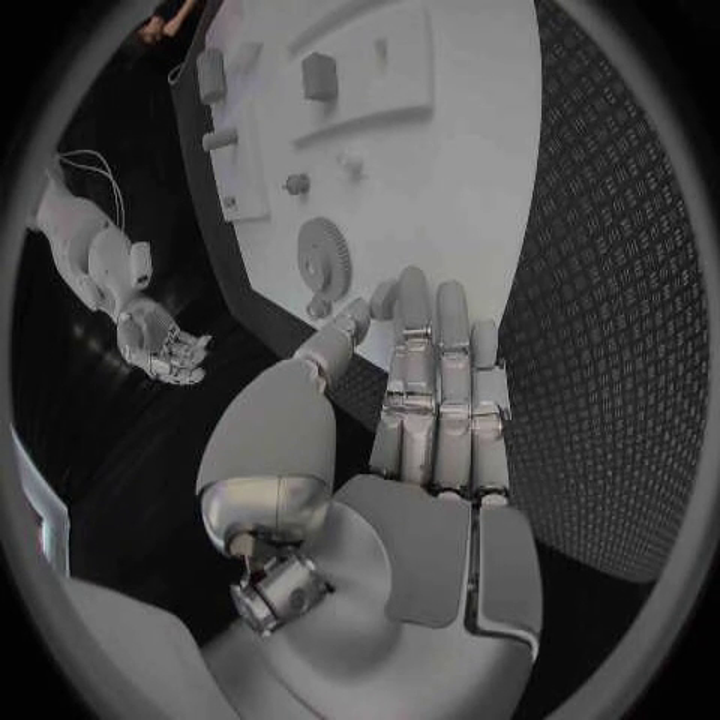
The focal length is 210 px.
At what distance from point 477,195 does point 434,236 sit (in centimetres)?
3.2

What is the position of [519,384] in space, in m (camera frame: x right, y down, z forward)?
(0.104, 0.014, 0.111)

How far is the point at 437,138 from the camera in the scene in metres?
0.07

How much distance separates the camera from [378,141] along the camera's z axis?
0.306 ft

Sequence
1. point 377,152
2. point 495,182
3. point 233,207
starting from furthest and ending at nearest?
point 233,207
point 377,152
point 495,182

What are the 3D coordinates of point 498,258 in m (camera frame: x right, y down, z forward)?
(0.072, -0.042, 0.088)

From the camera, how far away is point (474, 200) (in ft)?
0.27

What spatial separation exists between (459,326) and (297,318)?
23.0 centimetres

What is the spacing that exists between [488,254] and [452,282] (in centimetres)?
2.5

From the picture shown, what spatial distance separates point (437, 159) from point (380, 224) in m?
0.05

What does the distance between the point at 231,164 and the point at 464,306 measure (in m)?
0.28

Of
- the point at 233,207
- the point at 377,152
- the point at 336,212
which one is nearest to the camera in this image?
the point at 377,152

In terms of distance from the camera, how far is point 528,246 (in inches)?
2.96

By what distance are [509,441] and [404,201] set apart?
0.16m

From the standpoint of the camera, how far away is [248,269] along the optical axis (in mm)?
313

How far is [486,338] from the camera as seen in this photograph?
0.335 ft

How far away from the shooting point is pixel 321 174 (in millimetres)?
129

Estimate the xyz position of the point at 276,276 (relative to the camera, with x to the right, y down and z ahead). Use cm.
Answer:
(-11.7, -8.9, 25.3)

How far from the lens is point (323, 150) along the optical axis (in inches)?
4.58

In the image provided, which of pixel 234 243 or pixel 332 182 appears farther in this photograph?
pixel 234 243

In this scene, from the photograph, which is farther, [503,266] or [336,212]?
[336,212]

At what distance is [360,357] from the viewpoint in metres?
0.22

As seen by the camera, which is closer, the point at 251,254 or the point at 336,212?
the point at 336,212
